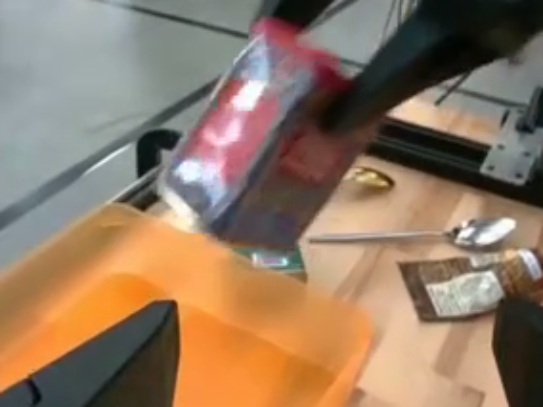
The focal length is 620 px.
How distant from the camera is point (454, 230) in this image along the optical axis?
2.041 feet

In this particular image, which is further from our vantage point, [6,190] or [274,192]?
[6,190]

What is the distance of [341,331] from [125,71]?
290.1cm

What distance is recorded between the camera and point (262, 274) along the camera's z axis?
1.554ft

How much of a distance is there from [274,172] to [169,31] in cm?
355.7

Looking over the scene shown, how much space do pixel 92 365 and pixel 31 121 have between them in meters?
2.820

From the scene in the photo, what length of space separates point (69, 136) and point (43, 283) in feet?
7.304

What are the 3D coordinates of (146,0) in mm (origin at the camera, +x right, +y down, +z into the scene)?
(-804, -1302, 4017)

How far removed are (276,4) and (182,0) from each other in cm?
403.7

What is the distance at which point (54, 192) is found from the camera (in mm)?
2267

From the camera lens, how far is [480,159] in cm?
73.2

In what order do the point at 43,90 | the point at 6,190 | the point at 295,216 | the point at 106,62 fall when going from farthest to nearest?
the point at 106,62, the point at 43,90, the point at 6,190, the point at 295,216

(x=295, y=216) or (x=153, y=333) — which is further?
(x=295, y=216)

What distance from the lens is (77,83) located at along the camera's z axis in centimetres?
300.6

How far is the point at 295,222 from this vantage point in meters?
0.273

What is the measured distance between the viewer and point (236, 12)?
394.7 centimetres

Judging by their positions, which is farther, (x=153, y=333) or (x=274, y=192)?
(x=274, y=192)

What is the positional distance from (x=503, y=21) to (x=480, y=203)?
50.2cm

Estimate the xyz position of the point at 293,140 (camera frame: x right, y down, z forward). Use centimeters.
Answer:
(0.9, -2.4, 23.8)

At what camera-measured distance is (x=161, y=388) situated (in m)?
0.094

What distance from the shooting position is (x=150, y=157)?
27.75 inches

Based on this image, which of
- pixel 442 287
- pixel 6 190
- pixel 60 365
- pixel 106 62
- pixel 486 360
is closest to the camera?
pixel 60 365

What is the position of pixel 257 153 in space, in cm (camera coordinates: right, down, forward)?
(-0.5, -1.9, 23.7)
